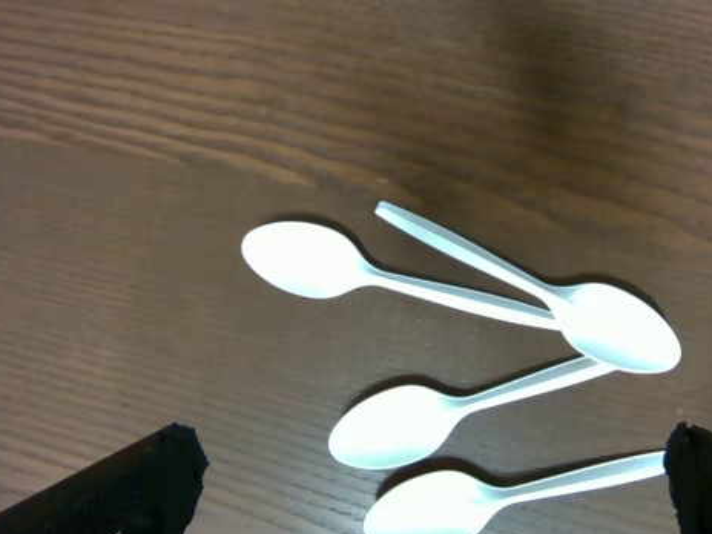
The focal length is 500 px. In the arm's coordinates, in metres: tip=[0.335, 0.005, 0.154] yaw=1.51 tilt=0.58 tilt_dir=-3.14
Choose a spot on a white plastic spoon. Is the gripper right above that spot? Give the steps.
White plastic spoon: pixel (299, 253)
Spot straight below the gripper: (439, 381)
Offset right in the image ≈ -0.072 m
Offset up in the image ≈ 0.065 m
Image right, in the arm's axes = (cos(yaw), sin(yaw)) = (cos(1.51), sin(1.51)) = (0.061, 0.998)
Image up, in the arm's axes = (-sin(yaw), cos(yaw)) = (-0.998, 0.061)
Move = offset right · image right + offset up · image up = -0.072 · (0.061, 0.998) + 0.065 · (-0.998, 0.061) = (-0.069, -0.068) m
Target = tip + move = (0.335, 0.005) + (-0.069, -0.068) = (0.266, -0.063) m
Distance to move = √((-0.069)² + (-0.068)²) = 0.097 m
Lined up (within 0.02 m)? 0.097 ≥ 0.02, so no
